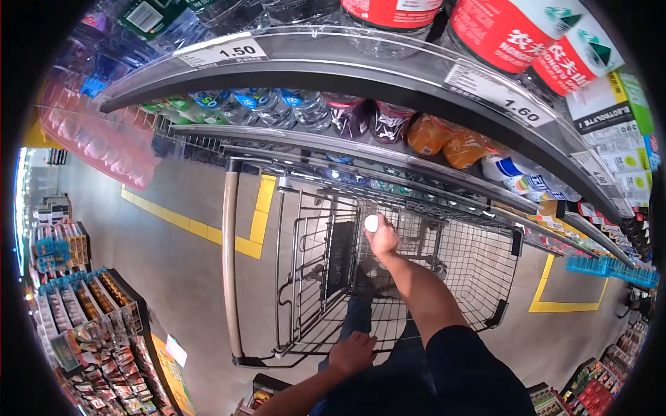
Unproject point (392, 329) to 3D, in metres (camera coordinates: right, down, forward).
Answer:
(0.322, 0.683, 1.164)

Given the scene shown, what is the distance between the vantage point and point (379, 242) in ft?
1.90

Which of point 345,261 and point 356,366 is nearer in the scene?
point 356,366

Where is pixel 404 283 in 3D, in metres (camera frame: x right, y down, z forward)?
(0.137, 0.138, 0.426)

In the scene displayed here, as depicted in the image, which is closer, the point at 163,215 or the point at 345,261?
the point at 345,261

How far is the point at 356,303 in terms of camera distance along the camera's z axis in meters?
0.79

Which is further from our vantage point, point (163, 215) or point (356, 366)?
point (163, 215)

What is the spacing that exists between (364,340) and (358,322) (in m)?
0.34

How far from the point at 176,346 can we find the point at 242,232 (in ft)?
6.12

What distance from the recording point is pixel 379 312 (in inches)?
48.40

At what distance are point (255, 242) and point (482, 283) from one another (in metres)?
1.24

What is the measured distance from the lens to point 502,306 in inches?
18.84

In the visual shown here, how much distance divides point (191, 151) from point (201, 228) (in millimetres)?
1067

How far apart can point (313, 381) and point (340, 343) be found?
0.397 ft

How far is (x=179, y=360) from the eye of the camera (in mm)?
1552

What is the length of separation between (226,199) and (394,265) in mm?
393

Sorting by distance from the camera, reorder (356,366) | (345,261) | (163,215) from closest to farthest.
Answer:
(356,366)
(345,261)
(163,215)

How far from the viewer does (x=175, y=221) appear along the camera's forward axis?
4.533 feet

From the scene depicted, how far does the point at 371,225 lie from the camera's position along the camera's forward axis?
62.2 centimetres

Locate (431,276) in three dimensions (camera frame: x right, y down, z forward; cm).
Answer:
(17.4, 11.1, 37.4)

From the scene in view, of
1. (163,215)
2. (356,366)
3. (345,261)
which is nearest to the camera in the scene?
(356,366)

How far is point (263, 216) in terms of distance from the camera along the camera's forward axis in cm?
127.7

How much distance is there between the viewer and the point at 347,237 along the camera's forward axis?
2.182ft
